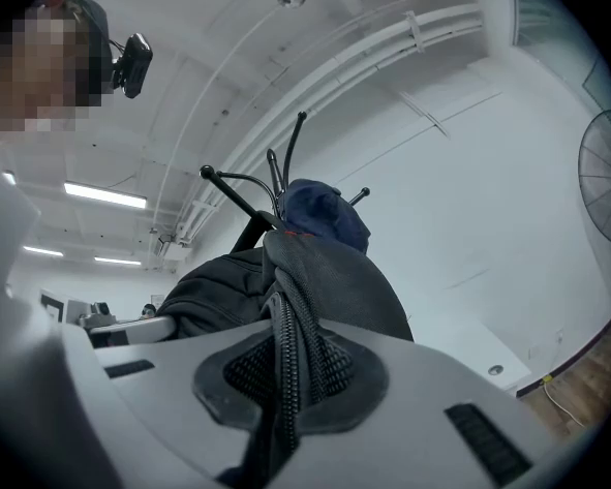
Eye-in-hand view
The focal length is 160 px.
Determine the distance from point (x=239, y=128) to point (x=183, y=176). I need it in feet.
4.0 ft

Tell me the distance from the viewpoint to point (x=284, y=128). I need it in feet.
4.0 ft

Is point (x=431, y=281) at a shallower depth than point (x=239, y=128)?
Yes

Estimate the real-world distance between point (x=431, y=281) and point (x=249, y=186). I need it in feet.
7.5 ft

